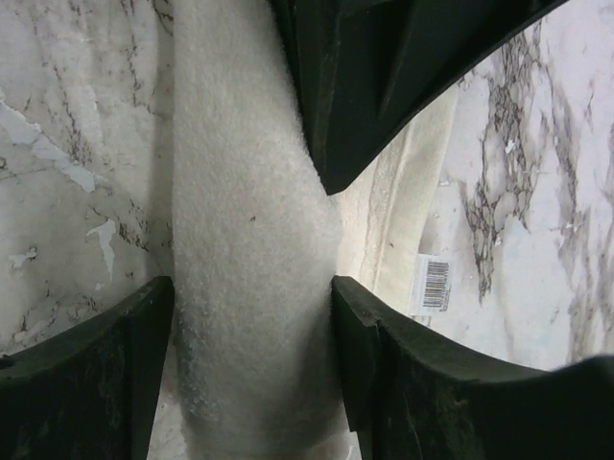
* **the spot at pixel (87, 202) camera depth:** 13.3 cm
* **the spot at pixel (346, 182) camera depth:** 15.3 cm
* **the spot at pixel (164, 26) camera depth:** 14.1 cm
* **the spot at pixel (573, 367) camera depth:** 4.1 cm
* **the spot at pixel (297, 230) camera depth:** 13.1 cm
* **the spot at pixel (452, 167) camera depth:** 22.7 cm
